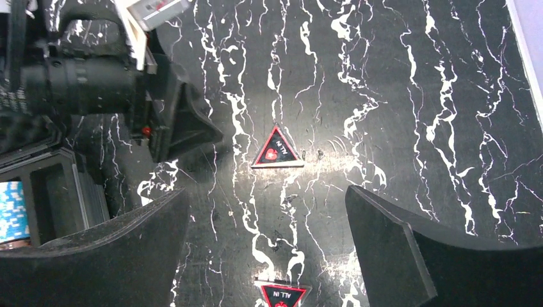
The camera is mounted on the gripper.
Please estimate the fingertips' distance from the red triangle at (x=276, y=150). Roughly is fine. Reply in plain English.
Distance is 22 cm.
